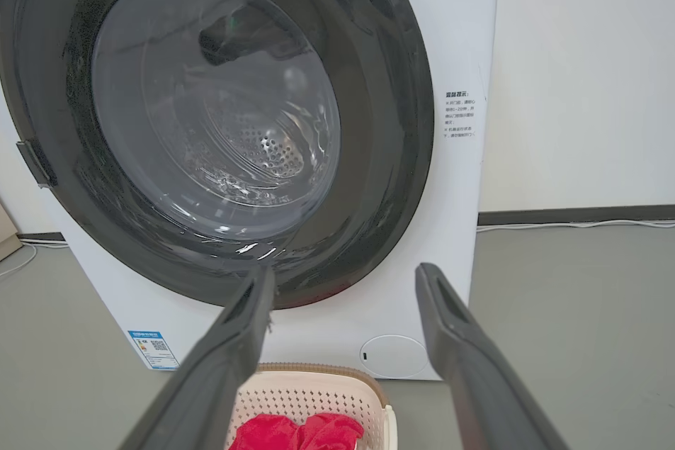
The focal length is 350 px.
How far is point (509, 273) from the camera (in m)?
0.915
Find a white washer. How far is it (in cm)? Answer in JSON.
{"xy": [343, 46], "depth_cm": 34.5}
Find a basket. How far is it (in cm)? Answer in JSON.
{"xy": [297, 391], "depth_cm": 58.3}
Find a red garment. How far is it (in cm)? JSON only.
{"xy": [278, 444], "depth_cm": 55.2}
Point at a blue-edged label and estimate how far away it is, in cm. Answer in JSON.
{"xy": [149, 340], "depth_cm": 71.5}
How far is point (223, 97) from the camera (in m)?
0.459
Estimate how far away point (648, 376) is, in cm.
62.2
